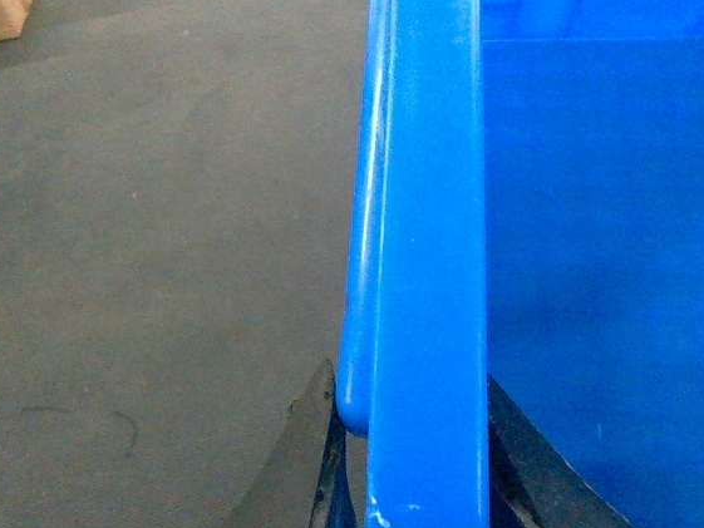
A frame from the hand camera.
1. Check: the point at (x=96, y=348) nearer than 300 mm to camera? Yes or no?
no
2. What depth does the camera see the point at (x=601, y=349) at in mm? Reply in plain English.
Maybe 221 mm.
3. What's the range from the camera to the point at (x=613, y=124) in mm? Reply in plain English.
Estimated at 252 mm.
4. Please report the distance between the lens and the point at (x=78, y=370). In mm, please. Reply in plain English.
397 mm or so.
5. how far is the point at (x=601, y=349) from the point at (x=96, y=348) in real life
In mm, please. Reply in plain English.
Close to 373 mm.
